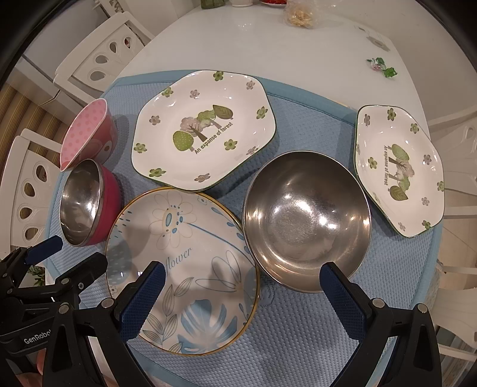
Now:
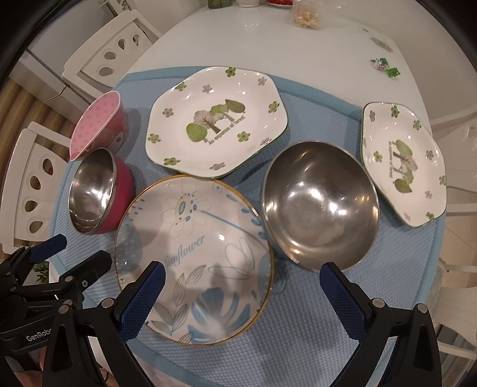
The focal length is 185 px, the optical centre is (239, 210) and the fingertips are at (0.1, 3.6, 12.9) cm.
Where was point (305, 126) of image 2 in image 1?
[296, 132]
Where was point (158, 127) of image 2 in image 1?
[144, 136]
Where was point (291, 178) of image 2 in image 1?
[278, 190]
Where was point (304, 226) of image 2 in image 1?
[291, 240]
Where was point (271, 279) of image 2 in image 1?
[256, 294]
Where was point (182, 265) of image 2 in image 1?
[170, 277]
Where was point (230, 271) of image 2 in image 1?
[217, 283]
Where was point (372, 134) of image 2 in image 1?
[367, 139]
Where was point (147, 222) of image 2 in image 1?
[135, 233]
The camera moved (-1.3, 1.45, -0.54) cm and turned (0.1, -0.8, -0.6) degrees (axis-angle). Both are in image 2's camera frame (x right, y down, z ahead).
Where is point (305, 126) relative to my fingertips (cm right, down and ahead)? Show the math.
In image 1: (296, 132)
Lens distortion: too large to triangulate
Depth by eye ≈ 23.0 cm
Right of the camera ≈ 9.4 cm
Down from the camera ≈ -11.9 cm
From the fingertips = (right, down, depth) − fingertips = (9.4, -11.9, 23.0) − (0.1, 3.6, 12.9) = (9.3, -15.5, 10.1) cm
Would closing now pinch that exact spot? no
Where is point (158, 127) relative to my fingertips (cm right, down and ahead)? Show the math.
In image 1: (144, 136)
Lens distortion: too large to triangulate
Depth by eye ≈ 23.7 cm
Right of the camera ≈ -12.1 cm
Down from the camera ≈ -12.4 cm
From the fingertips = (right, down, depth) − fingertips = (-12.1, -12.4, 23.7) − (0.1, 3.6, 12.9) = (-12.2, -16.0, 10.8) cm
Would closing now pinch that exact spot? no
